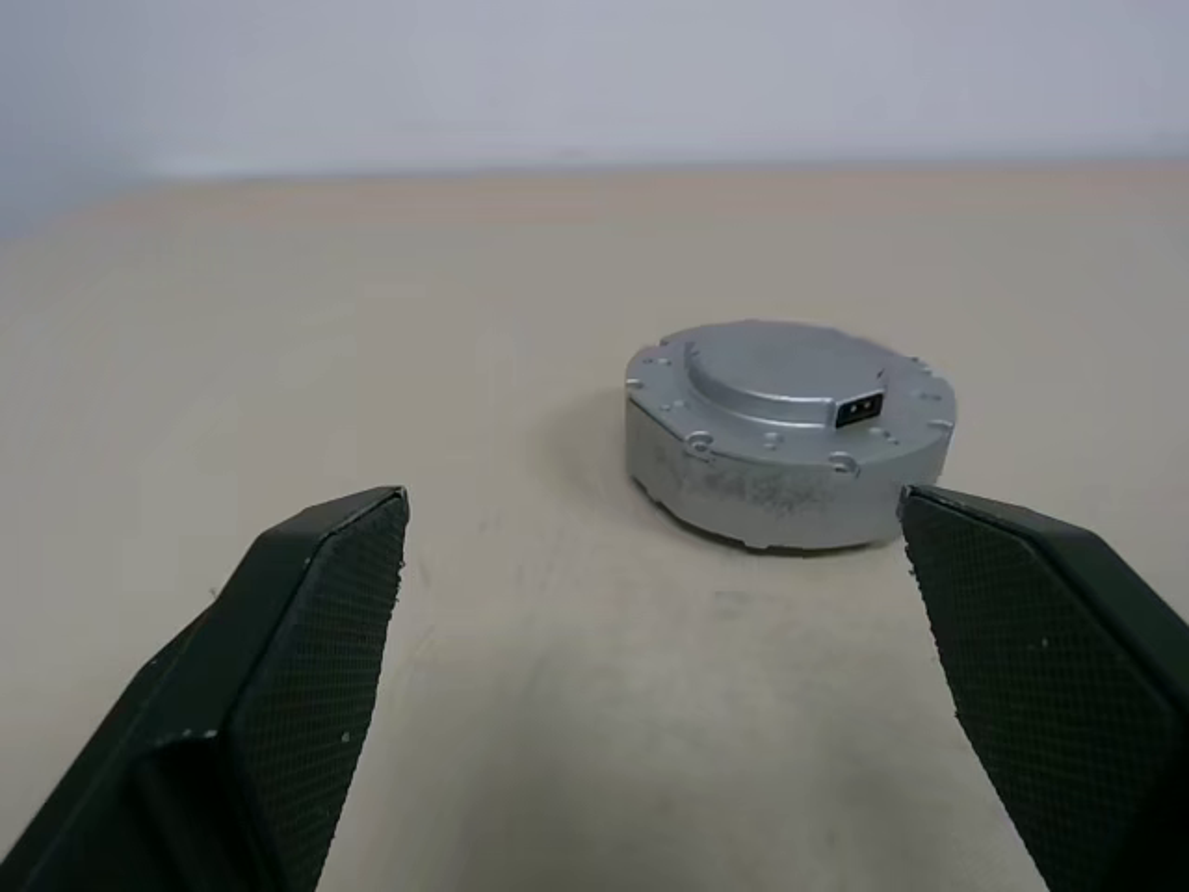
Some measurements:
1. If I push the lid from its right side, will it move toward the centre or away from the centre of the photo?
Toward the centre.
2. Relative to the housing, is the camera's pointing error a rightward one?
No.
